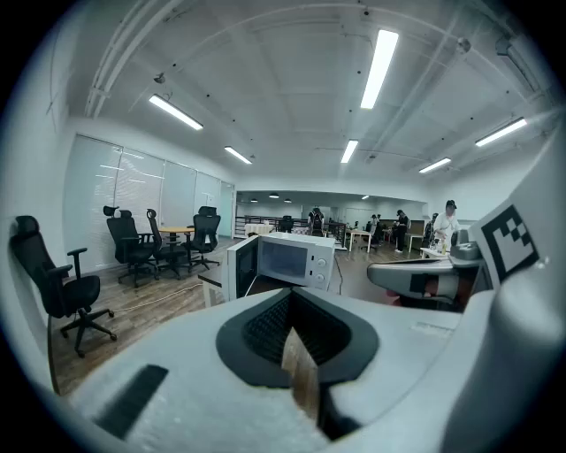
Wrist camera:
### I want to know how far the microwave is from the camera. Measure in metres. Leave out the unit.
0.73

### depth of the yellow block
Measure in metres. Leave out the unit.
no yellow block in view

